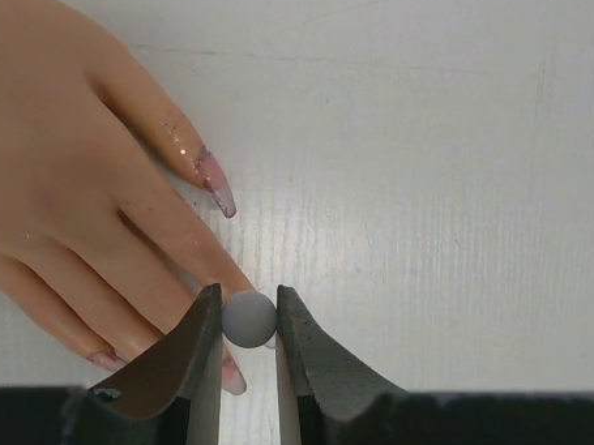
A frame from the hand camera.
(1) Compute the depth of point (172,20) in camera coordinates. (in millimetres)
Solution: Approx. 187 millimeters.
(2) Compare the depth of point (465,180) and point (64,226). Which is farther?
Solution: Point (465,180).
(3) Where along the depth axis is point (415,1), counting from the camera in millimetres?
Solution: Approx. 217 millimeters.
